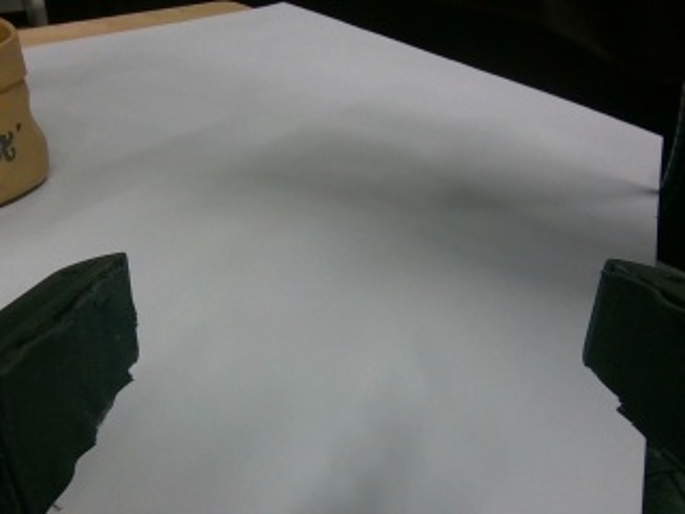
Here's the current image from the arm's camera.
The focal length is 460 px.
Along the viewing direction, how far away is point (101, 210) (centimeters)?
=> 23.8 cm from the camera.
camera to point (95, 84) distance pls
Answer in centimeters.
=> The depth is 34.7 cm.
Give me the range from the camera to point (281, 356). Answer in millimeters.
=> It's about 192 mm away.
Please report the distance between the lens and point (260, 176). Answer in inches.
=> It's about 11.6 in away.
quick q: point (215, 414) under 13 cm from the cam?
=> no
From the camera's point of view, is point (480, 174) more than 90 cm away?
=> no
